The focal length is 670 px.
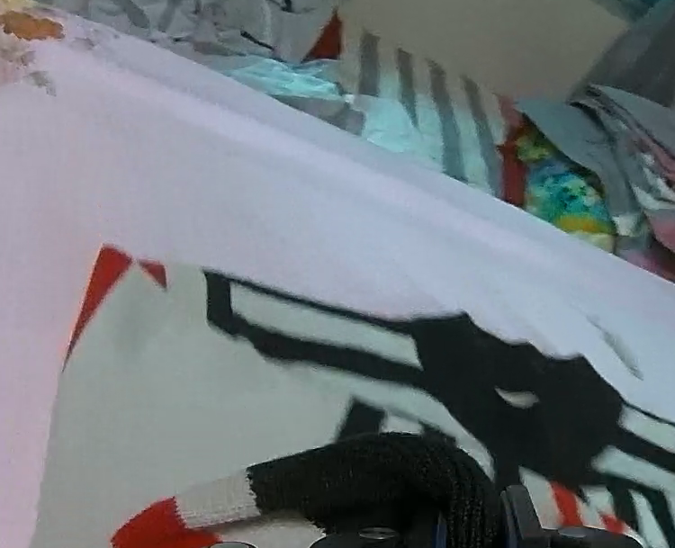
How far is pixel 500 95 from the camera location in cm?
188.5

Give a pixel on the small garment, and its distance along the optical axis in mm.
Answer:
(332,402), 312 mm

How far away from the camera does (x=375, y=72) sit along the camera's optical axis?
1567 mm

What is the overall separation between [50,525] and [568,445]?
0.276 meters

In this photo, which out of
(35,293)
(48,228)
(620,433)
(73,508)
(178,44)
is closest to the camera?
(73,508)

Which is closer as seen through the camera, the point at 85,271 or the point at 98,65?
the point at 85,271

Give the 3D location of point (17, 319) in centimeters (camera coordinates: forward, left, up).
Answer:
(27.5, 14.3, -1.6)

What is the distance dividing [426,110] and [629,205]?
578mm

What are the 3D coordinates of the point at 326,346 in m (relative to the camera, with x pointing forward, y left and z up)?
(0.342, 0.006, -0.037)

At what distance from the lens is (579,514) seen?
31.9 cm

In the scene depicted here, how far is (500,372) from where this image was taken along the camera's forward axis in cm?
38.1

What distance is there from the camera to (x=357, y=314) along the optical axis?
373mm

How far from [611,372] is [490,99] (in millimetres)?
1472

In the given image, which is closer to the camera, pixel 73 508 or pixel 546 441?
pixel 73 508

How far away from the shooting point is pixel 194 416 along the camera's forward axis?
10.73 inches

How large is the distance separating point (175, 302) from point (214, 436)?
7.6 centimetres

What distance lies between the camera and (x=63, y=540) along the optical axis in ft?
0.684

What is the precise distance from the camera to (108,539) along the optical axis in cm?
21.6
